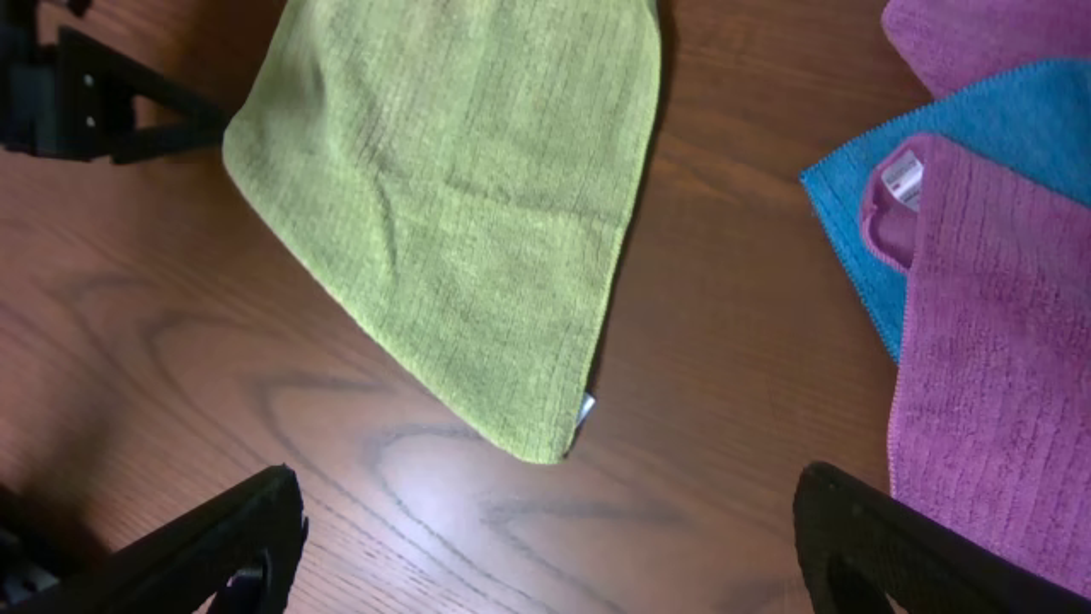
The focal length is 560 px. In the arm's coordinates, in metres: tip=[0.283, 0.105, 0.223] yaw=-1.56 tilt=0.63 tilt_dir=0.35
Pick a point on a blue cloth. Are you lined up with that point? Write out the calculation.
Blue cloth: pixel (1006, 127)
Going straight down, the gripper lands at: (638, 429)
Error right in the image ≈ 0.187 m
Error up in the image ≈ 0.151 m
Image right, in the arm's axes = (cos(yaw), sin(yaw)) = (cos(-1.56), sin(-1.56)) = (0.011, -1.000)
Image up, in the arm's axes = (-sin(yaw), cos(yaw)) = (1.000, 0.011)
Move = error right * image right + error up * image up = 0.187 * (0.011, -1.000) + 0.151 * (1.000, 0.011) = (0.153, -0.185) m
Target = tip + move = (0.283, 0.105) + (0.153, -0.185) = (0.436, -0.080) m
Length of the move = sqrt(0.153^2 + (-0.185)^2) = 0.240 m
Lined up (within 0.02 m)? 0.240 >= 0.02, so no
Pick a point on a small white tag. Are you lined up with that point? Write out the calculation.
Small white tag: pixel (587, 406)
Going straight down, the gripper lands at: (638, 429)
Error right in the image ≈ -0.029 m
Error up in the image ≈ 0.013 m
Image right, in the arm's axes = (cos(yaw), sin(yaw)) = (cos(-1.56), sin(-1.56)) = (0.011, -1.000)
Image up, in the arm's axes = (-sin(yaw), cos(yaw)) = (1.000, 0.011)
Move = error right * image right + error up * image up = -0.029 * (0.011, -1.000) + 0.013 * (1.000, 0.011) = (0.013, 0.029) m
Target = tip + move = (0.283, 0.105) + (0.013, 0.029) = (0.296, 0.134) m
Length of the move = sqrt(0.013^2 + 0.029^2) = 0.032 m
Lined up (within 0.02 m)? 0.032 >= 0.02, so no
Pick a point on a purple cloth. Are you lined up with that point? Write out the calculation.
Purple cloth: pixel (1006, 341)
Going straight down, the gripper lands at: (638, 429)
Error right in the image ≈ 0.172 m
Error up in the image ≈ 0.044 m
Image right, in the arm's axes = (cos(yaw), sin(yaw)) = (cos(-1.56), sin(-1.56)) = (0.011, -1.000)
Image up, in the arm's axes = (-sin(yaw), cos(yaw)) = (1.000, 0.011)
Move = error right * image right + error up * image up = 0.172 * (0.011, -1.000) + 0.044 * (1.000, 0.011) = (0.046, -0.172) m
Target = tip + move = (0.283, 0.105) + (0.046, -0.172) = (0.329, -0.067) m
Length of the move = sqrt(0.046^2 + (-0.172)^2) = 0.178 m
Lined up (within 0.02 m)? 0.178 >= 0.02, so no
